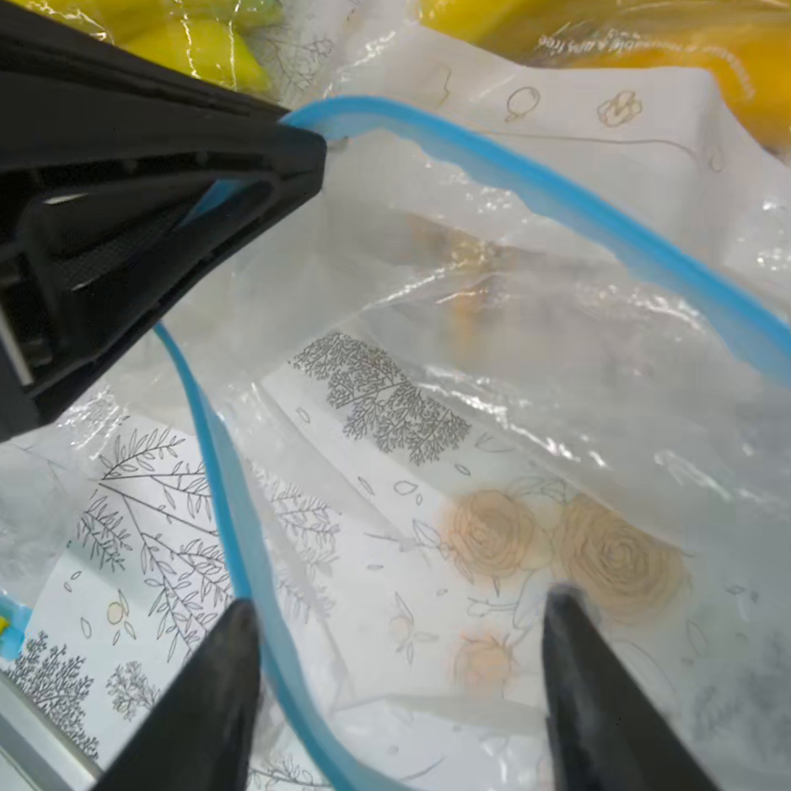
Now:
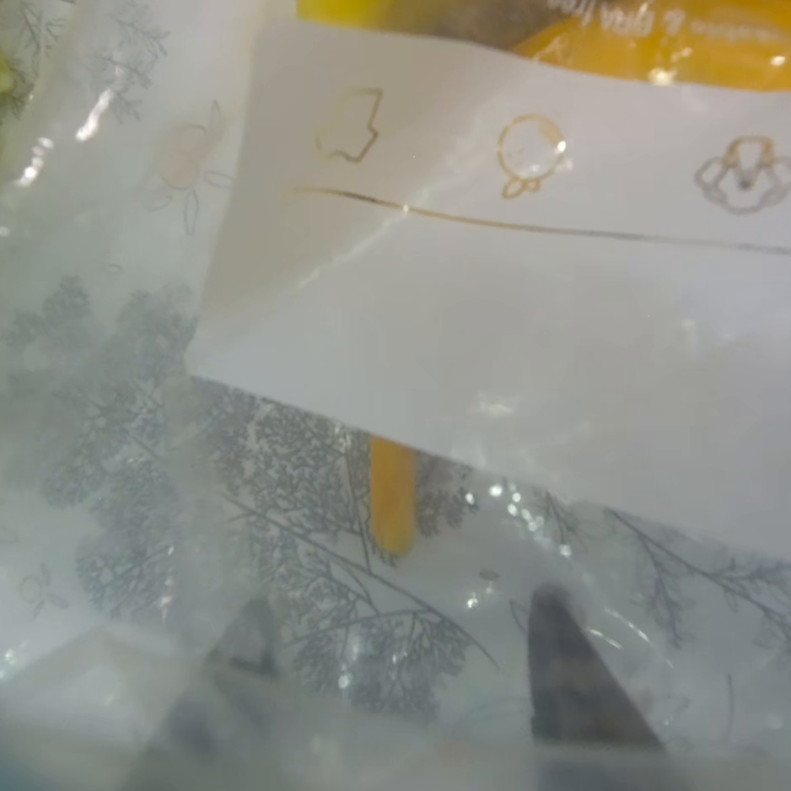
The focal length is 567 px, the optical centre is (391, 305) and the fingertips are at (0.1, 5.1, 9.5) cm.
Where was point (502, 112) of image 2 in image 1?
[511, 85]
